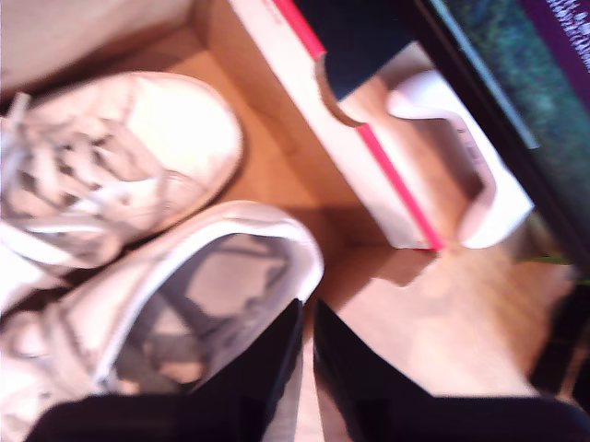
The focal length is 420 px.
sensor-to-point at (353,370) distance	0.087m
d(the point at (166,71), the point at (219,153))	0.081m
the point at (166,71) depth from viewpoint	0.292m
